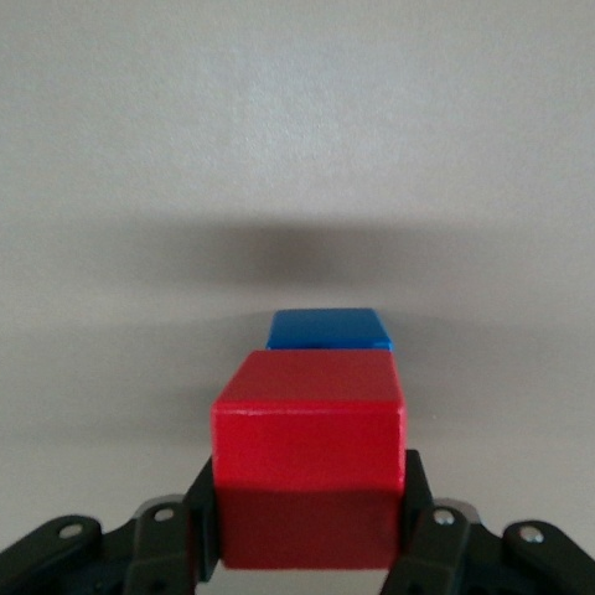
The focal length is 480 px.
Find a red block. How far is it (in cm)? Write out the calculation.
Location: (308, 424)
Edge pixels: (213, 459), (403, 459)
Size in the image = 403 − 213 = 190 px
Actual size ≈ 4.9 cm
Depth = focal length × actual size ÷ size in the image = 480 × 4.9 ÷ 190 = 12.4 cm
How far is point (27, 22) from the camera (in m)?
0.190
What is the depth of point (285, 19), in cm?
19.8
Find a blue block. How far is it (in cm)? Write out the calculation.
Location: (330, 327)
Edge pixels: (271, 328), (385, 329)
Size in the image = √((385 − 271)² + (329 − 328)²) = 114 px
Actual size ≈ 4.8 cm
Depth = focal length × actual size ÷ size in the image = 480 × 4.8 ÷ 114 = 20.2 cm
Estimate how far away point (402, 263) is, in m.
0.227
